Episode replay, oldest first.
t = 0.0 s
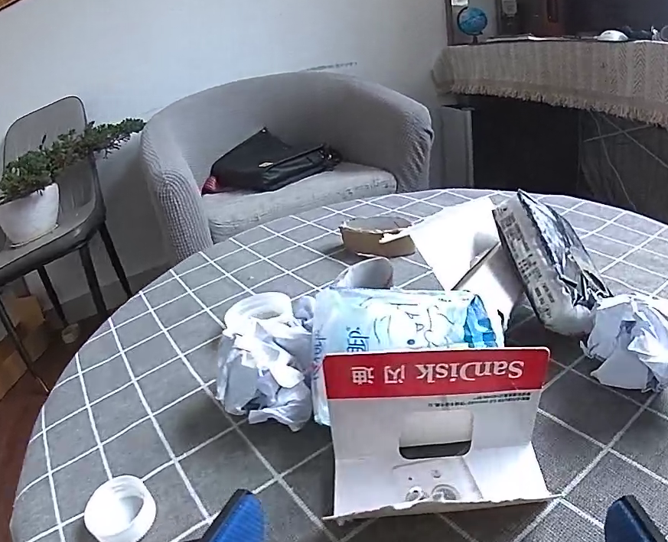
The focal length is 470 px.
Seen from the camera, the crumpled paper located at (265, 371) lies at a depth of 7.2in.
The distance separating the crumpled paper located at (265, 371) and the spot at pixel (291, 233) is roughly 9.5in.
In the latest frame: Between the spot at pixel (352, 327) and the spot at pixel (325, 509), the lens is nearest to the spot at pixel (325, 509).
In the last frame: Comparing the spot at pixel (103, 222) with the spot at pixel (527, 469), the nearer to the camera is the spot at pixel (527, 469).
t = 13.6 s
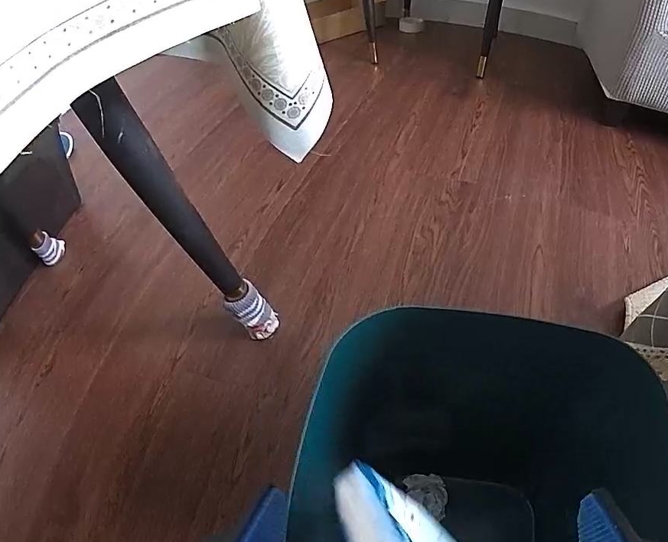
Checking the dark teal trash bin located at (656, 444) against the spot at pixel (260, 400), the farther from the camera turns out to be the spot at pixel (260, 400).
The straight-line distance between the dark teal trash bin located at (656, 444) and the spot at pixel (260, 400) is 18.3in.
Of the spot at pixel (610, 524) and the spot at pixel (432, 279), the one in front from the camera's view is the spot at pixel (610, 524).
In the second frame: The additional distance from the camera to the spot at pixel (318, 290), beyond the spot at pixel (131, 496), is 7.2in.
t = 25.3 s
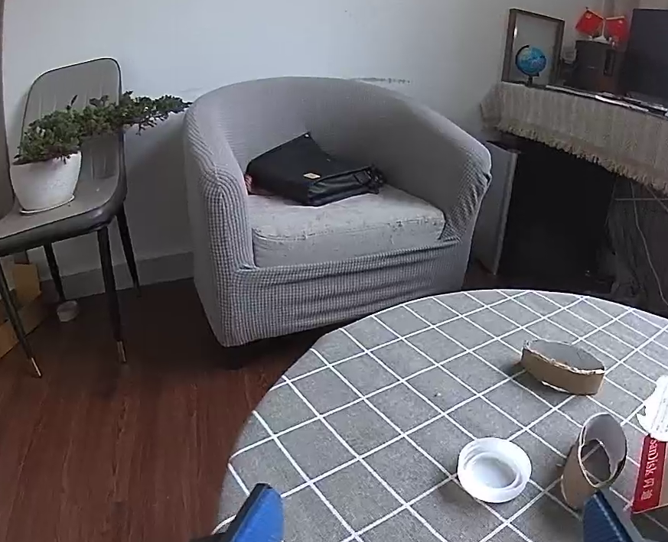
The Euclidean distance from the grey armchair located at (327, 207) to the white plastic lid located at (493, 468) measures 38.0in.
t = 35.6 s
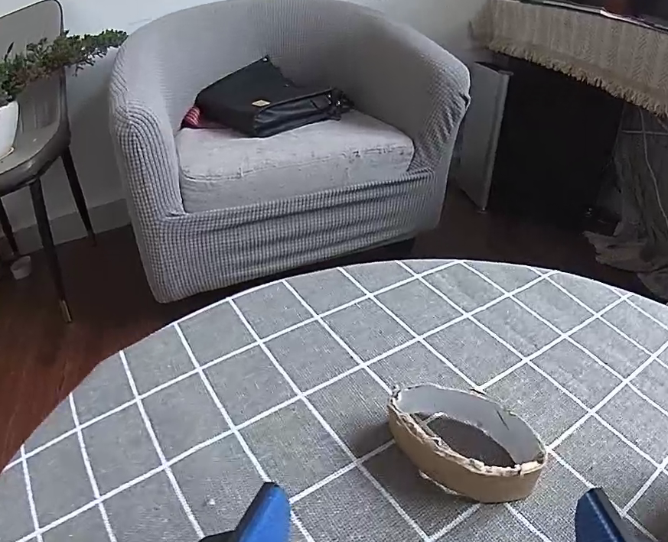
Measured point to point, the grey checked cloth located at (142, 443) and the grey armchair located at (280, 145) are 32.3in apart.
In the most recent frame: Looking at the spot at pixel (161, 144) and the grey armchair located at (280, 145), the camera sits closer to the spot at pixel (161, 144).
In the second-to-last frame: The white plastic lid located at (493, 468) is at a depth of 9.0in.
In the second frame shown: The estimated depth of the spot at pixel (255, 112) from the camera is 15.6in.
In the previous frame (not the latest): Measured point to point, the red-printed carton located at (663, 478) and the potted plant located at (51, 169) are 53.6in apart.
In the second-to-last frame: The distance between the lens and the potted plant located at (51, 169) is 42.6in.
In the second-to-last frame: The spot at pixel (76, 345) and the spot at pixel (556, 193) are 65.7in apart.
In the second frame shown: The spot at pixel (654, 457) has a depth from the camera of 8.8in.
